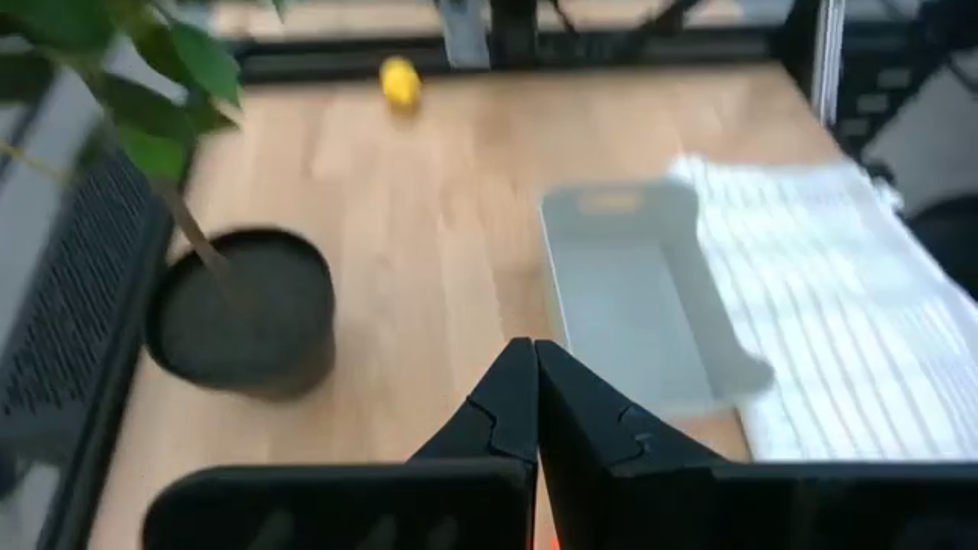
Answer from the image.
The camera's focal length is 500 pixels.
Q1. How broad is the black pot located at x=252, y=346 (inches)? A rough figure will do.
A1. 5 inches

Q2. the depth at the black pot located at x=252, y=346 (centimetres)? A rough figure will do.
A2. 32 centimetres

